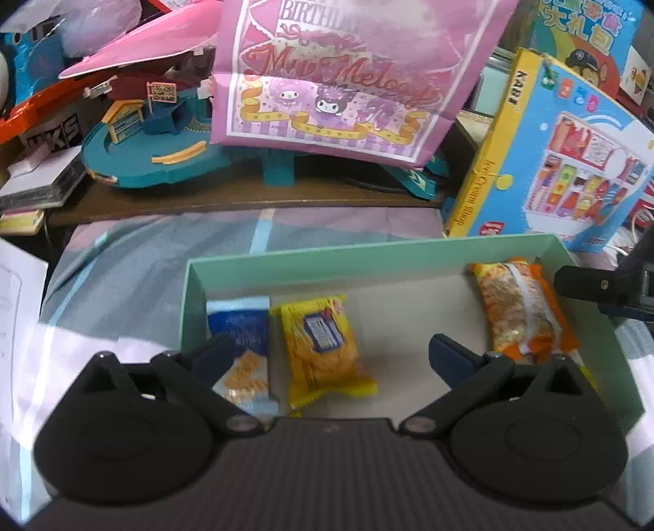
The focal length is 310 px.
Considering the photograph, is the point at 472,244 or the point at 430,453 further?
the point at 472,244

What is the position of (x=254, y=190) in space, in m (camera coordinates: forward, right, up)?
(0.338, -0.087, 0.082)

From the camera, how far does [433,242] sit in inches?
9.97

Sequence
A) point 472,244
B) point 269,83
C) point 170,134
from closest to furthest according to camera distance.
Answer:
point 269,83 → point 472,244 → point 170,134

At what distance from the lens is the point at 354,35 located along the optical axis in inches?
6.88

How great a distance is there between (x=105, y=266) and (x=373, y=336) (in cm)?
28.4

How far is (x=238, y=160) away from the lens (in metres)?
0.30

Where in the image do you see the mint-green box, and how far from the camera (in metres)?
(286, 266), 0.239 metres

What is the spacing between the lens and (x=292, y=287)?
0.846ft

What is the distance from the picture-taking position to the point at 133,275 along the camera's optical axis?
0.26 meters

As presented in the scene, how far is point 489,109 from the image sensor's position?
459 mm

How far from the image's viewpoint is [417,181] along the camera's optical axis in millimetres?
343

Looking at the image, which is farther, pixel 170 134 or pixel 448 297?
pixel 170 134

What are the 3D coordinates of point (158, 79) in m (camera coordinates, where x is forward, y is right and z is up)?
(0.301, -0.226, 0.240)

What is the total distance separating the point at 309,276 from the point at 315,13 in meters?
0.21

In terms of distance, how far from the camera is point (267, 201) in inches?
12.98

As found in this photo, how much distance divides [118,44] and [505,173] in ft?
1.48

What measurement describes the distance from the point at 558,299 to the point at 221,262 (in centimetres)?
35.8
